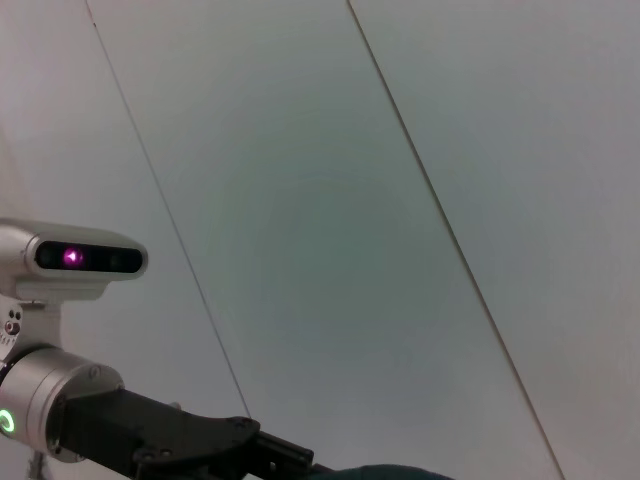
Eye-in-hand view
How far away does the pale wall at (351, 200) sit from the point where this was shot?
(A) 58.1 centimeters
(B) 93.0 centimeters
(A) 58.1 centimeters
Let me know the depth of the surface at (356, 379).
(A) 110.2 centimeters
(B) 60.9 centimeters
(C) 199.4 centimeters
(B) 60.9 centimeters
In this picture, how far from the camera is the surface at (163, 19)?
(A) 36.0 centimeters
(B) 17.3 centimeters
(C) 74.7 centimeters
(C) 74.7 centimeters
